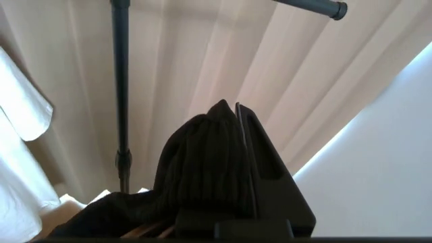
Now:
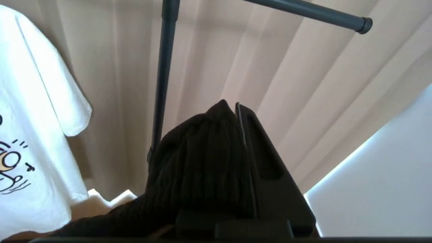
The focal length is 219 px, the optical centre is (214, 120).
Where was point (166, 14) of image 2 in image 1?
[115, 0]
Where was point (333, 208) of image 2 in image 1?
[314, 193]
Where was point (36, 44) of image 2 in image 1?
out of view
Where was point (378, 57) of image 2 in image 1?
[353, 43]
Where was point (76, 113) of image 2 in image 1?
[33, 114]
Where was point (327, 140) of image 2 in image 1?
[306, 129]
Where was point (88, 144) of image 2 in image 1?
[54, 148]
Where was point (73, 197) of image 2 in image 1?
[42, 205]
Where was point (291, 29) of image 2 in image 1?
[266, 15]
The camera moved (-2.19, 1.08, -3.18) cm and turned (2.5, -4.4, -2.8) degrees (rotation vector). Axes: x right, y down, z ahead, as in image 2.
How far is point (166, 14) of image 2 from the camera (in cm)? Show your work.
In image 1: (115, 0)
Lens distortion: small
Without the rotation = (115, 0) rotated by (-2.5, 4.4, 2.8) degrees = (142, 11)
Disparity in x = 142 - 166 = -24 px
Pixels from centre = 142 - 214 = -72 px
Depth = (focal length * move right - pixels from centre * move ahead) / disparity = (219 * (-2.19) - (-72) * (-3.18)) / (-24) = (-479.61 - 228.96) / (-24) = -708.57 / (-24) = 29.5 cm
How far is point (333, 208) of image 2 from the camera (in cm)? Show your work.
In image 1: (314, 193)
Lens distortion: small
Without the rotation = (314, 193) rotated by (-2.5, 4.4, 2.8) degrees = (333, 212)
Disparity in y = 212 - 208 = 4 px, too small to triangulate
Estimated depth ~ 118.2 cm
